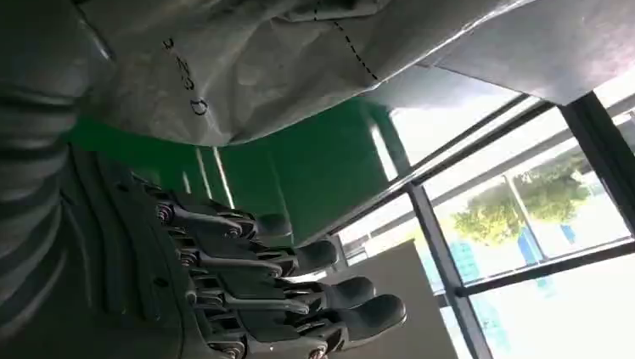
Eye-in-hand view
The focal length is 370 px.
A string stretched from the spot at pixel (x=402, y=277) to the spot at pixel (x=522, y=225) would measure 3.2 ft.
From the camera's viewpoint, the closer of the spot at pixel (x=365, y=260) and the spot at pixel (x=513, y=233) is the spot at pixel (x=513, y=233).
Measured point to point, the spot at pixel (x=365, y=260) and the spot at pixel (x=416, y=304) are 1.8 ft apart.
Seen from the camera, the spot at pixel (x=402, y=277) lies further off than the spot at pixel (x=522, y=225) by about 1.4 ft.
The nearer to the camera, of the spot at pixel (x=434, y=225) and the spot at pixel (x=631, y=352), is the spot at pixel (x=631, y=352).
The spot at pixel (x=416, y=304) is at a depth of 9.5 ft.
